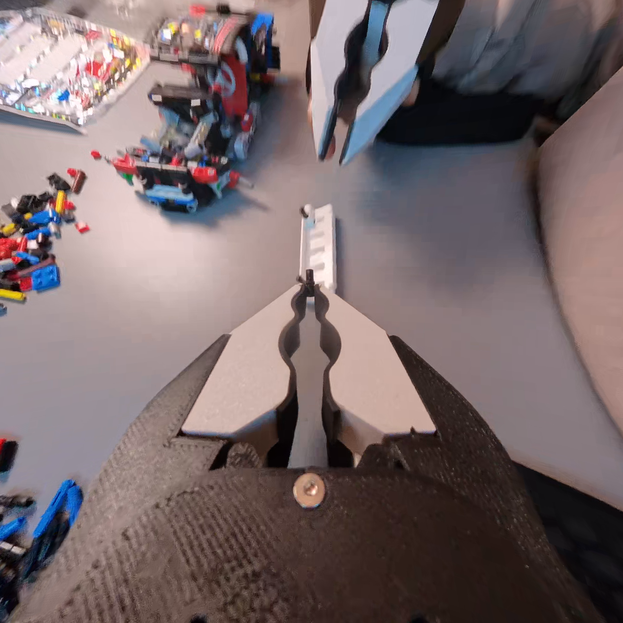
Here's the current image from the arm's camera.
Which is the more distant of point x=198, y=62 and the parts tray located at x=60, y=67? Reply in plain English.
It would be the parts tray located at x=60, y=67.
Quick one: depth of point x=574, y=559? Reply in plain English.
Close to 12.3 cm.
Please tell me the depth of point x=498, y=453 as seen from the camera. Reply in plain English.
Approximately 6.0 cm.
Based on this photo, what's the distance between point x=83, y=128 and the parts tray located at x=60, y=67? Reply in plain English.
Around 9.6 cm, point to point.
What depth would a depth sensor at the camera report for point x=66, y=227? Reply in plain English.
21.8 cm from the camera.
For my depth test, please say which of point x=320, y=243 and point x=83, y=128 is the farther object. Reply in plain English.
Point x=83, y=128, by depth.
